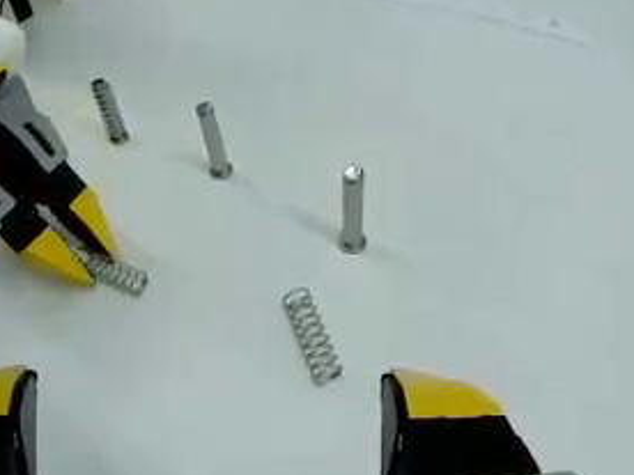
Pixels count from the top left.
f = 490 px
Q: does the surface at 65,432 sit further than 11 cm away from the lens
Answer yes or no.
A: Yes
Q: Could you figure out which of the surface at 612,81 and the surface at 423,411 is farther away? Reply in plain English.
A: The surface at 612,81 is further away.
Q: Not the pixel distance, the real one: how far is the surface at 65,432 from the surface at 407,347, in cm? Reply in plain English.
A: That's roughly 18.0 cm.
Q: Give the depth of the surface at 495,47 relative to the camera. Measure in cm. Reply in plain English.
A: The depth is 42.9 cm.
